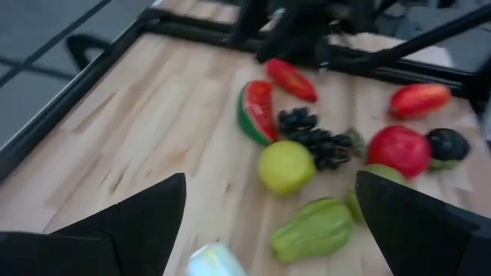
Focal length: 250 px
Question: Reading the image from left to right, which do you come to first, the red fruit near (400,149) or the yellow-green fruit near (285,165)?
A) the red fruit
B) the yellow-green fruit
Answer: B) the yellow-green fruit

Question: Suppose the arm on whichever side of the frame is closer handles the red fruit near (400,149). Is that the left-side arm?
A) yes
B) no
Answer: B) no

